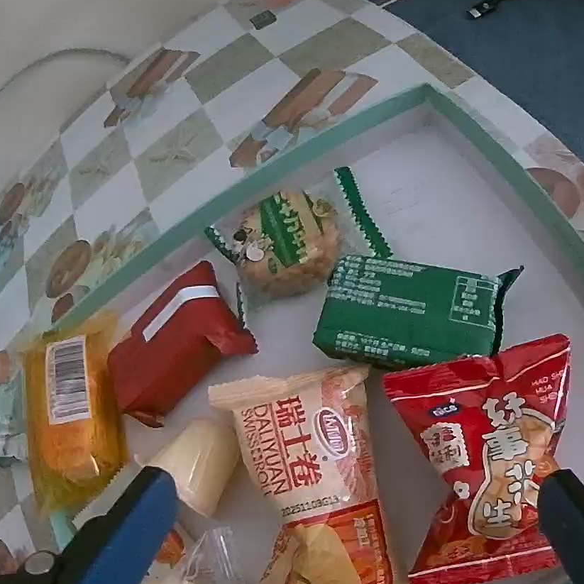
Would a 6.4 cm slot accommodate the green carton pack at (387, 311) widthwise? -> Yes.
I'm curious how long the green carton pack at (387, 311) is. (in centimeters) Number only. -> 7.1
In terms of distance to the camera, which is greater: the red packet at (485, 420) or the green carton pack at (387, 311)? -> green carton pack
